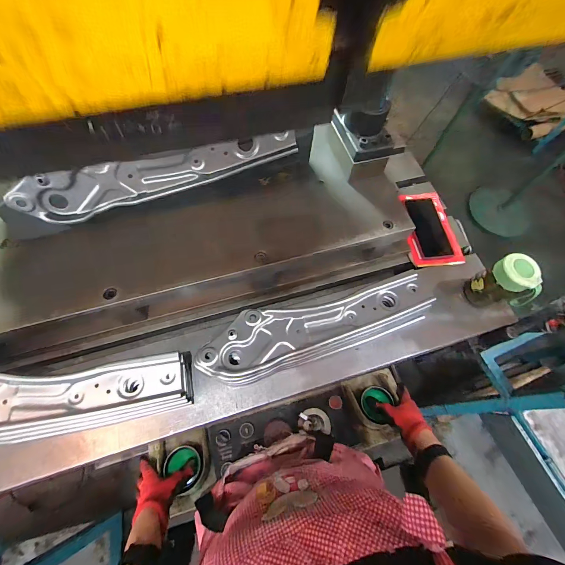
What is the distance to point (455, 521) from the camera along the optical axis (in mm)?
395

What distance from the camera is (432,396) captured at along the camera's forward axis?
4.728 feet

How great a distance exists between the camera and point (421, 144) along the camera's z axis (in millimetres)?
2140

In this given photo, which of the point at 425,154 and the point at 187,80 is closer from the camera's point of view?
the point at 187,80

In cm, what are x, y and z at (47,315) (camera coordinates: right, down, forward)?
(-35.2, 5.0, 43.9)

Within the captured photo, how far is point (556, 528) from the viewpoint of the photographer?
0.819 m

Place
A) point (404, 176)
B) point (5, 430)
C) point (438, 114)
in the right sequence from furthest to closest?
point (438, 114) → point (404, 176) → point (5, 430)

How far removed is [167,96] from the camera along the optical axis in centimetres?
12.8

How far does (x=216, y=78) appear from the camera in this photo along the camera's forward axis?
12.8 cm

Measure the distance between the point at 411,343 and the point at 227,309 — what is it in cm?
37.7

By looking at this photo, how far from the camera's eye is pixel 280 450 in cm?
52.3

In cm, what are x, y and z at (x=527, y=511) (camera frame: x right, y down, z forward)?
(99.0, 92.4, 118.4)

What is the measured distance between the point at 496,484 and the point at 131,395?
1.567 metres

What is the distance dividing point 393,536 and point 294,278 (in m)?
0.410

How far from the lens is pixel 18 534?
3.760 feet

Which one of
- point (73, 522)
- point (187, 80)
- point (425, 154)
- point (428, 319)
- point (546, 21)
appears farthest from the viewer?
point (425, 154)

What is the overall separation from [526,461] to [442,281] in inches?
25.36

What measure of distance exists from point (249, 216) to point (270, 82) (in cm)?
41.2

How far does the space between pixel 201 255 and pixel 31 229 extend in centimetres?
29.3

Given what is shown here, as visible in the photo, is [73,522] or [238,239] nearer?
[238,239]

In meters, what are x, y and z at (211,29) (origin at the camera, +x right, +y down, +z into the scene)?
(-0.027, -0.096, 0.111)

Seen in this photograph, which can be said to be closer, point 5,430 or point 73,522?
point 5,430

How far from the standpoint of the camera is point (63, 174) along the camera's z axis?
1.409ft
